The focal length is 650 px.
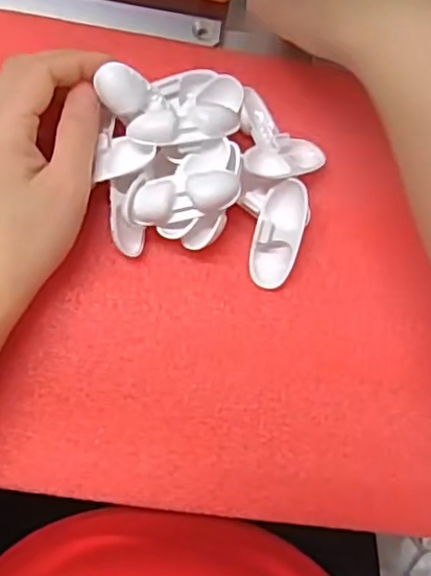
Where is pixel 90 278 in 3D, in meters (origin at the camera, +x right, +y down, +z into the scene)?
(-0.068, -0.005, 0.356)

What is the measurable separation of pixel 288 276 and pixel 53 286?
128 mm

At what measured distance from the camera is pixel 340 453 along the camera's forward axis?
362mm

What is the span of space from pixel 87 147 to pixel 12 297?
0.268 feet

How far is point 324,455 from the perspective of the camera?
36.2 cm

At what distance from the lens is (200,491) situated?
357mm

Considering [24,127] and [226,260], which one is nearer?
[24,127]

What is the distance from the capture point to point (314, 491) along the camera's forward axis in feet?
1.188

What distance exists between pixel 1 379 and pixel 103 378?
0.179ft

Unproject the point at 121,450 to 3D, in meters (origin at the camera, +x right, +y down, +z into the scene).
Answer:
(-0.051, 0.088, 0.355)

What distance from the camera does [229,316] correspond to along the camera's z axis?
0.359m

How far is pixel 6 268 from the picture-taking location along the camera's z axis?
307 millimetres

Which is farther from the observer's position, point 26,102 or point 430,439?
point 430,439

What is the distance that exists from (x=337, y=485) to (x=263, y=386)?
0.230 ft

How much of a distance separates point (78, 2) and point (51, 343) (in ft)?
0.632

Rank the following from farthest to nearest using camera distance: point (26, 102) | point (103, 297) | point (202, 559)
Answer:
point (202, 559) → point (103, 297) → point (26, 102)

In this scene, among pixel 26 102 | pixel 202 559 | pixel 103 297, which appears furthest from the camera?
pixel 202 559

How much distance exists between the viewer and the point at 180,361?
1.165 feet

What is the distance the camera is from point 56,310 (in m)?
0.351

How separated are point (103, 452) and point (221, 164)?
166 millimetres

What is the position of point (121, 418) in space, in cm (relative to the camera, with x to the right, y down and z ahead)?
(-5.1, 7.1, 35.4)

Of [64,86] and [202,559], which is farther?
[202,559]

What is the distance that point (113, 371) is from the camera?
35.3 centimetres
